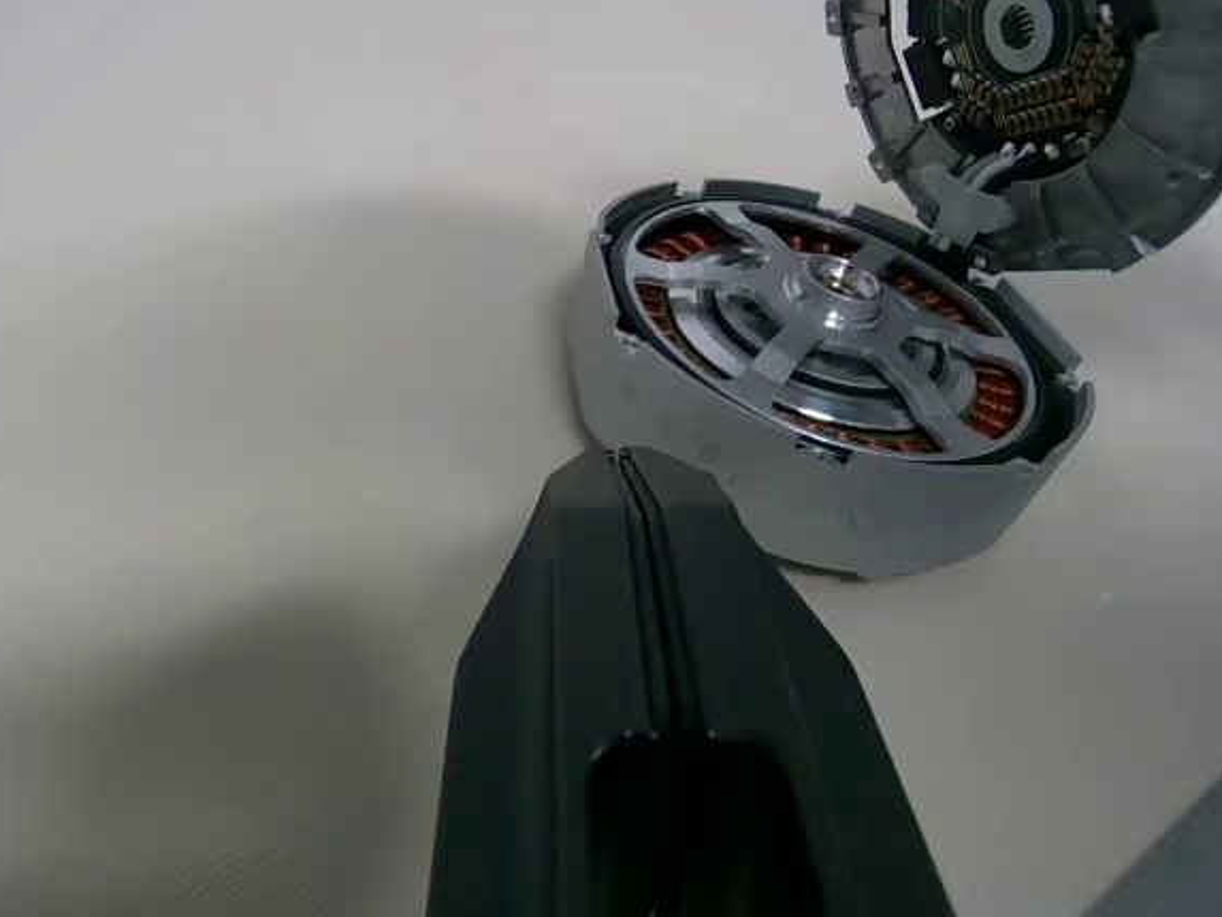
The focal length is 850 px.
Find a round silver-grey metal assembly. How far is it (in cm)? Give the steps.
Location: (879, 406)
Edge pixels: (591, 239), (1026, 500)
Span in pixels = sqrt((1026 - 591)**2 + (500 - 239)**2) = 507 px
Physical span ~ 9.0 cm
Depth = focal length * physical span / span in pixels = 850 * 9.0 / 507 = 15.1 cm
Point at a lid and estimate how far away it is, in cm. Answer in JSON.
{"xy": [1035, 41], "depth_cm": 14.2}
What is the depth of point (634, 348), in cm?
14.0
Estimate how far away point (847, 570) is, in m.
0.142
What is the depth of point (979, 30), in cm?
15.1
